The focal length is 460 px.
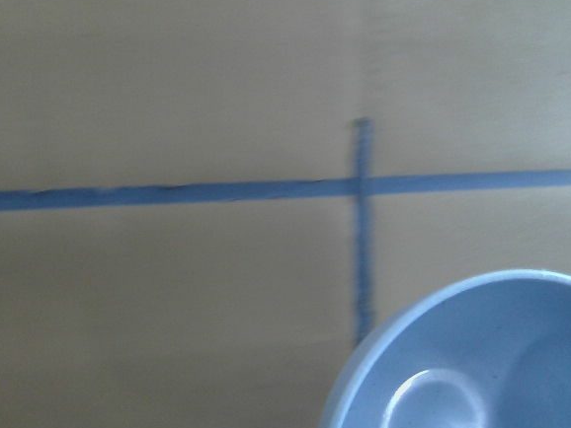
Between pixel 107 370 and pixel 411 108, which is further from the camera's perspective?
pixel 411 108

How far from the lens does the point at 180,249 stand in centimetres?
23.2

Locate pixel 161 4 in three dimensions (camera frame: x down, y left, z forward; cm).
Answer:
(-10.9, 6.4, 23.9)

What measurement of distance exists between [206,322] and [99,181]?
88mm

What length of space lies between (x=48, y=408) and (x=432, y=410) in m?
0.18

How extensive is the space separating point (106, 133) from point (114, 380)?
122mm

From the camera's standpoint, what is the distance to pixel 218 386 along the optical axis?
0.23 meters

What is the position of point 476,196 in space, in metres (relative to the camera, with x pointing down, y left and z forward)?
(-0.010, -0.113, 0.274)

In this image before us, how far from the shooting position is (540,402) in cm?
19.0

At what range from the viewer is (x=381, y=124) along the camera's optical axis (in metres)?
0.26

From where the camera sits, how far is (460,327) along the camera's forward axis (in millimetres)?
188

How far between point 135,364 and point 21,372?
0.170ft

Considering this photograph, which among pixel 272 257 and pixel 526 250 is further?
pixel 526 250

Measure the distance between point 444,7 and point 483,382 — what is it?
8.37 inches

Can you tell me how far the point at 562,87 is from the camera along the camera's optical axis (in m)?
0.29

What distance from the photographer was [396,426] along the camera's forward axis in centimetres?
19.0

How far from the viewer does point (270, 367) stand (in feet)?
0.78

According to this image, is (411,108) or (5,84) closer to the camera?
(5,84)

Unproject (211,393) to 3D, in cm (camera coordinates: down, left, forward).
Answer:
(9.1, 3.7, 23.0)

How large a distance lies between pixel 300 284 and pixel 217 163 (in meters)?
0.08

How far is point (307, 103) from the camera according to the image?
0.834 feet
